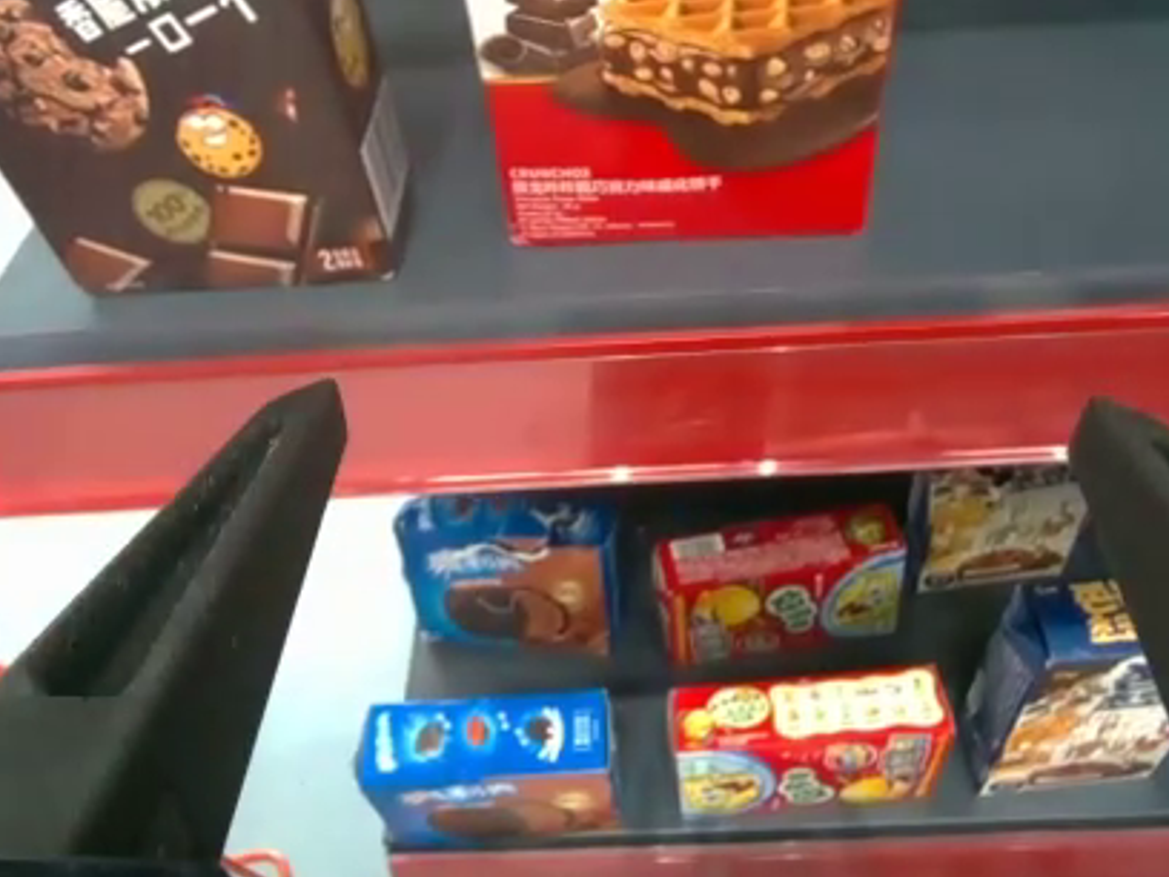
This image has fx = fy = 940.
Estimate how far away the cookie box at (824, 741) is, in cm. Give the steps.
Actual size ≈ 12.8 cm
Endpoints: (676, 754), (953, 730)
Size in the image = √((953 - 676)² + (754 - 730)²) = 278 px
Distance from the camera = focal length · actual size / size in the image = 940 · 12.8 / 278 = 43.3 cm
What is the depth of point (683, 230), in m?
0.221
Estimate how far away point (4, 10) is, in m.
0.177
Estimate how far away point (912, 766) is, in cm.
44.5
